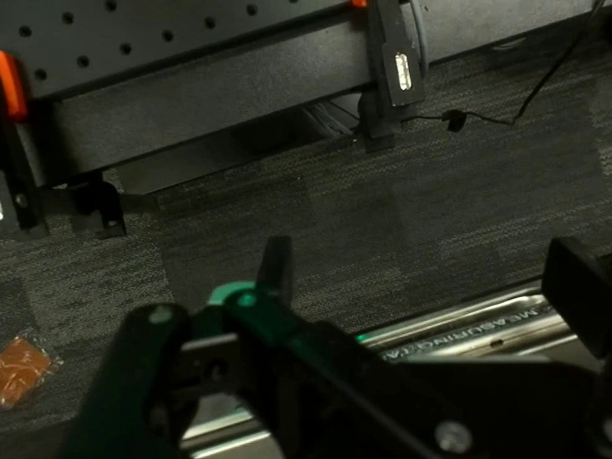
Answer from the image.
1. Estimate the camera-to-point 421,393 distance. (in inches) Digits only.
2.9
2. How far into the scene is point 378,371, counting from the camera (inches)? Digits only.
3.2
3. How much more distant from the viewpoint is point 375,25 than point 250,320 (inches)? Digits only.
8.3
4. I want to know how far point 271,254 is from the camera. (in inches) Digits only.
5.6
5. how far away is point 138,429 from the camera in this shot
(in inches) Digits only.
3.1
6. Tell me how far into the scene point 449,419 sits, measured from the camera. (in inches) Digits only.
2.7
